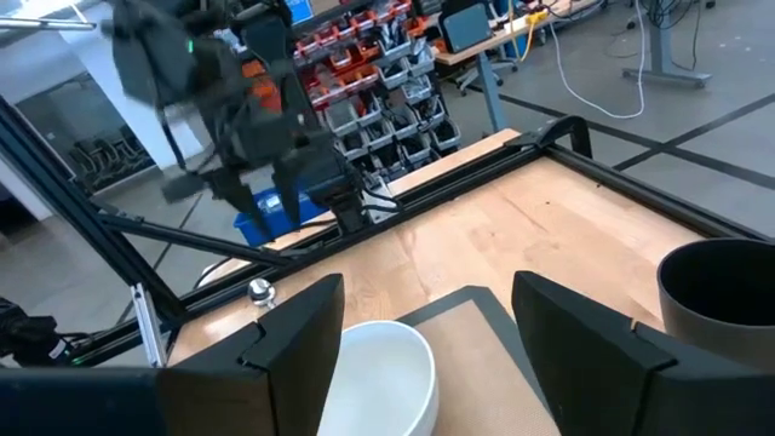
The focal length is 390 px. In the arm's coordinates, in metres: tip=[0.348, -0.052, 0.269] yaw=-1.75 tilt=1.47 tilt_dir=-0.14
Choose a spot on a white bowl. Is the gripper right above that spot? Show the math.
White bowl: pixel (383, 393)
Spot straight below the gripper: below the image
Gap right in the image ~ -0.124 m
Gap up in the image ~ 0.196 m
Image right, in the arm's axes = (cos(yaw), sin(yaw)) = (cos(-1.75), sin(-1.75)) = (-0.178, -0.984)
Image up, in the arm's axes = (-sin(yaw), cos(yaw)) = (0.984, -0.178)
Move = gap right * image right + gap up * image up = -0.124 * (-0.178, -0.984) + 0.196 * (0.984, -0.178) = (0.215, 0.087) m
Goal = tip + move = (0.348, -0.052) + (0.215, 0.087) = (0.563, 0.035) m
Length of the move = sqrt(0.215**2 + 0.087**2) = 0.232 m
Lined up (within 0.02 m)? 0.232 >= 0.02, so no
